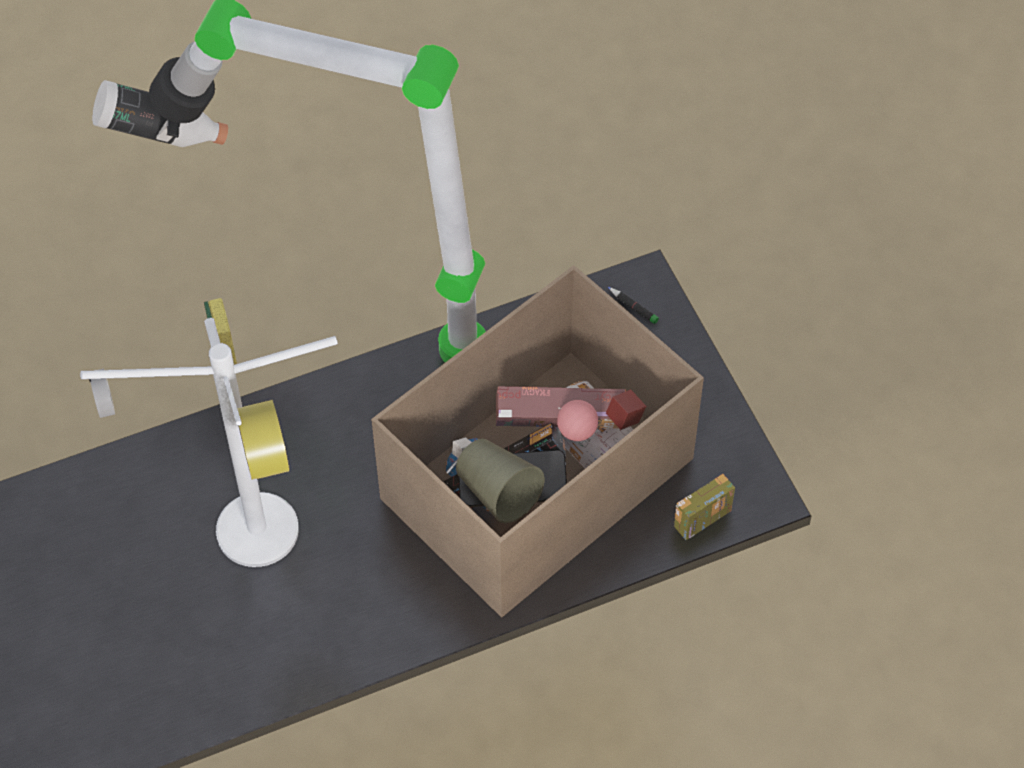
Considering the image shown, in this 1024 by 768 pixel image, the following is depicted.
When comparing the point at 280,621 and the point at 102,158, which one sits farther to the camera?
the point at 102,158

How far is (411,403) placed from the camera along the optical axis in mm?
3023

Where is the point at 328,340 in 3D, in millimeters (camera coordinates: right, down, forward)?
(-234, -55, 2788)

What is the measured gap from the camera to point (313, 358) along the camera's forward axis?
13.690 ft

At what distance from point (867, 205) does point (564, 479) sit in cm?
156.1

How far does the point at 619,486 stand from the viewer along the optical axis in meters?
3.057

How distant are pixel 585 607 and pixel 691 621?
819 mm

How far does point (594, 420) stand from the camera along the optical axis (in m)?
3.014

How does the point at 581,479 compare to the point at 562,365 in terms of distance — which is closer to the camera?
the point at 581,479

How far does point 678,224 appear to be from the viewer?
433.9 cm

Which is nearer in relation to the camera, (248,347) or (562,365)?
(562,365)

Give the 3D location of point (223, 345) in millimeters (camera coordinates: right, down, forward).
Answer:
(-362, -48, 2746)

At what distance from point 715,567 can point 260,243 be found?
1124mm

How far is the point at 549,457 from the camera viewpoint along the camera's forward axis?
303.6 centimetres

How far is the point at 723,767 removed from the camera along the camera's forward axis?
372.4 cm

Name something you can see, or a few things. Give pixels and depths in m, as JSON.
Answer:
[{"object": "ball", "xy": [577, 420], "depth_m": 3.003}]

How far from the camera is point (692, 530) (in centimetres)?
311.4

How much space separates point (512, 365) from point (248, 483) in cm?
43.7
